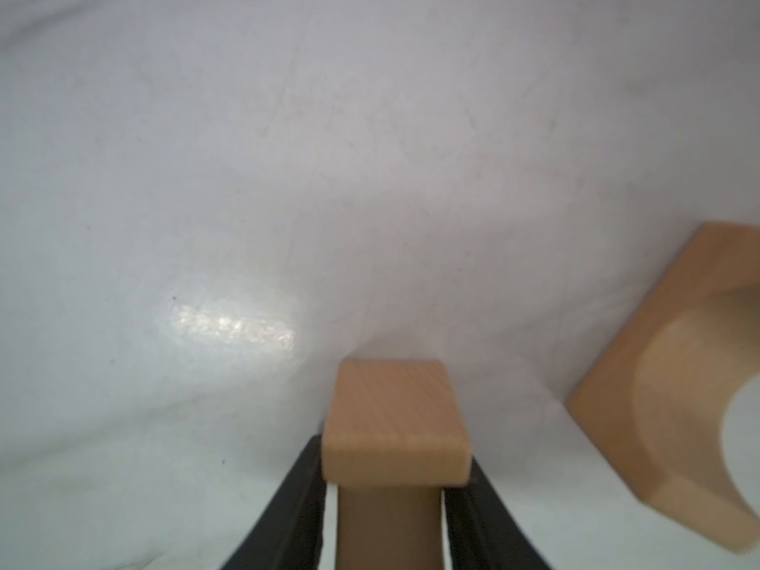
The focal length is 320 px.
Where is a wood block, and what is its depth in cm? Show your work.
Position in the image: (396, 440)
Edge pixels: (325, 423), (463, 423)
Span in the image = 463 - 325 = 138 px
Actual span ≈ 2.9 cm
Distance from the camera = focal length * actual span / span in the image = 320 * 2.9 / 138 = 6.7 cm
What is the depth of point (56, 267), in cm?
8.3
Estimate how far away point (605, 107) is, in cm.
7.4
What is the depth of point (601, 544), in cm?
10.7
